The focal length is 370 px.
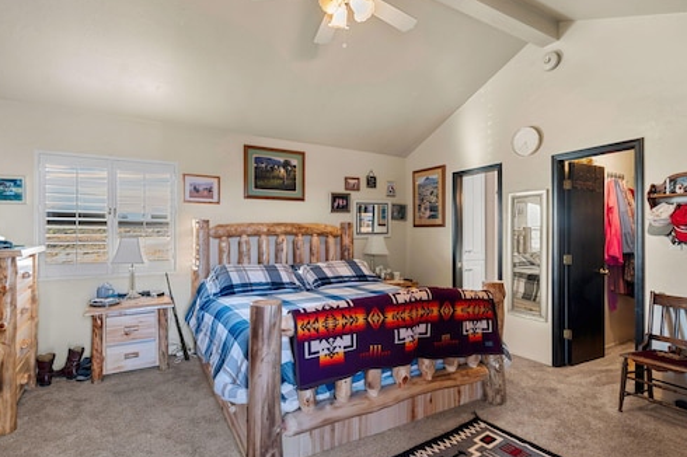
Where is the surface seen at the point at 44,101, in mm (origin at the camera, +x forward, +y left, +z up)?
(3343, 2683, 1135)

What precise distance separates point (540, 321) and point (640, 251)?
1157 mm

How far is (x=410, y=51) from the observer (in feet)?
11.8

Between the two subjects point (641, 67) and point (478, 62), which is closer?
point (641, 67)

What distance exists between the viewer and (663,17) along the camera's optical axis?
116 inches

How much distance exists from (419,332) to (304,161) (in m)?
2.92

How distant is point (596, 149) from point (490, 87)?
141 centimetres

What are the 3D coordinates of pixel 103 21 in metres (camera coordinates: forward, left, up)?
(2.70, 1.74, 1.49)

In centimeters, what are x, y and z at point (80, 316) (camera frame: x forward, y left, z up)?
(348, 247, -83)

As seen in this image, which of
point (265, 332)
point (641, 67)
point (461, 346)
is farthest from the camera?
point (641, 67)

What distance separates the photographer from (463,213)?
4.78 metres

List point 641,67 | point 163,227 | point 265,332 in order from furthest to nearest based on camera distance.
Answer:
1. point 163,227
2. point 641,67
3. point 265,332

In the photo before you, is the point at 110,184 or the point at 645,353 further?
the point at 110,184

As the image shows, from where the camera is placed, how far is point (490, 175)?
494cm

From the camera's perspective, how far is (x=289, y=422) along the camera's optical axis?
1.99 metres

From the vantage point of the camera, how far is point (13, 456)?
6.98 feet

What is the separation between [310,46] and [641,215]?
10.4ft

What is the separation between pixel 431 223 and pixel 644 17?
9.43ft

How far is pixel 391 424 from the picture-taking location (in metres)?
2.44

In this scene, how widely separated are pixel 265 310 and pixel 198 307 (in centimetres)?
192

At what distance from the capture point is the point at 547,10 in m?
3.31

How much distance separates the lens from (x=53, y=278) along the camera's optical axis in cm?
340
